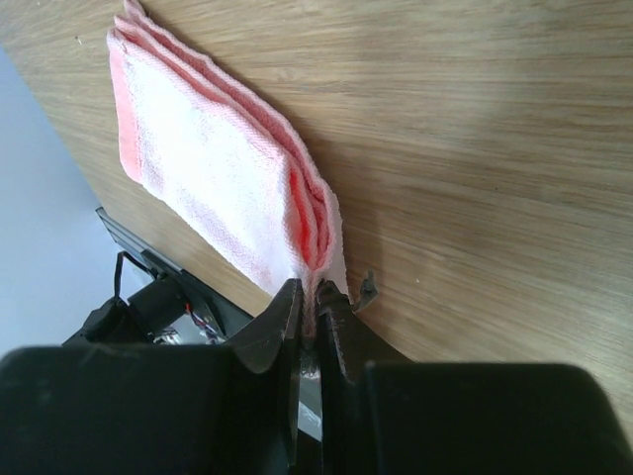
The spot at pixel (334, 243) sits 165 mm from the camera.
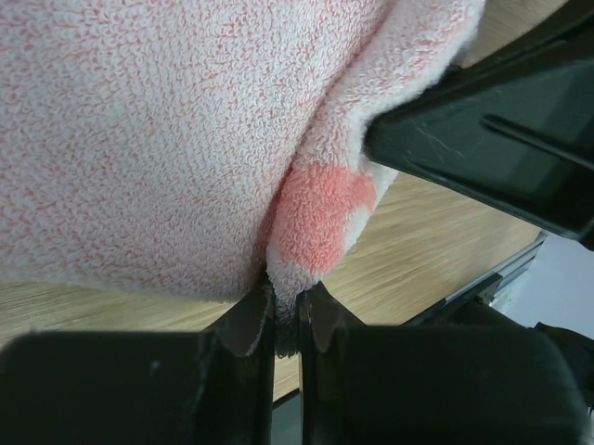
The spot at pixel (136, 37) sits 82 mm from the camera.
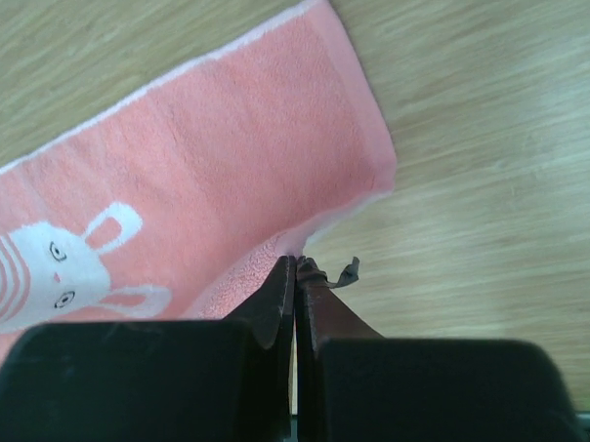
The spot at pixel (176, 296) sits 332 mm from the camera.
